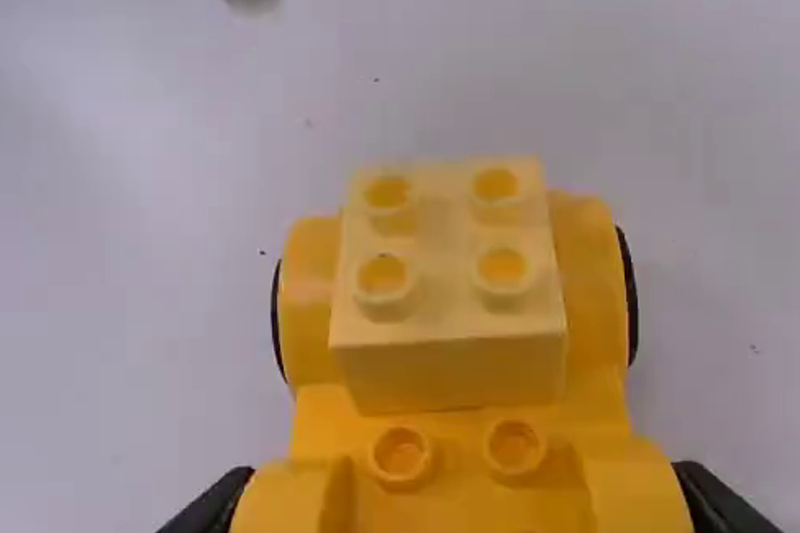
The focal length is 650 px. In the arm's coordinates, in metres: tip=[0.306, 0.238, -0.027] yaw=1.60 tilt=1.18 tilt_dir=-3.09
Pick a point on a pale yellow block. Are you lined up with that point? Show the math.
Pale yellow block: pixel (448, 284)
Going straight down, the gripper lands at: (473, 502)
Offset right in the image ≈ -0.001 m
Offset up in the image ≈ 0.014 m
Image right, in the arm's axes = (cos(yaw), sin(yaw)) = (cos(1.60), sin(1.60)) = (-0.029, 1.000)
Image up, in the arm's axes = (-sin(yaw), cos(yaw)) = (-1.000, -0.029)
Move = offset right × image right + offset up × image up = -0.001 × (-0.029, 1.000) + 0.014 × (-1.000, -0.029) = (-0.014, -0.001) m
New position = tip + move = (0.306, 0.238) + (-0.014, -0.001) = (0.292, 0.237) m
Distance to move = √((-0.014)² + (-0.001)²) = 0.014 m
Lined up (within 0.02 m)? 0.014 < 0.02, so yes
